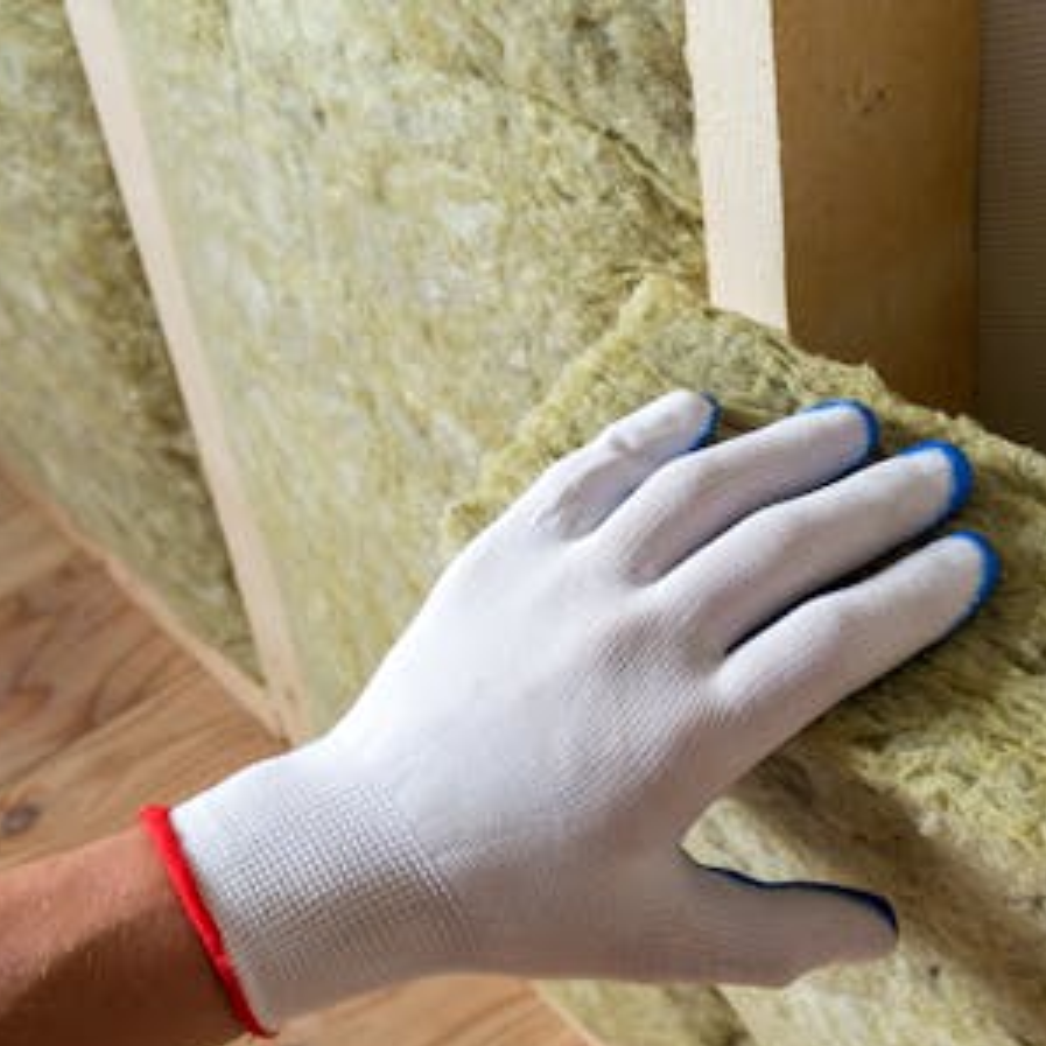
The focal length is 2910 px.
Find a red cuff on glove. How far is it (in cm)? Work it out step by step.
Position in the image: (201, 918)
Edges: (148, 809), (257, 1037)
Size in pixels = √((257 − 148)² + (1037 − 809)²) = 253 px
Real size ≈ 6.6 cm
Depth = focal length × real size ÷ size in pixels = 2910 × 6.6 ÷ 253 = 75.9 cm
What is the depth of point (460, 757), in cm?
74.4
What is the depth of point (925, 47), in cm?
78.4
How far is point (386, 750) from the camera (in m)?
0.76
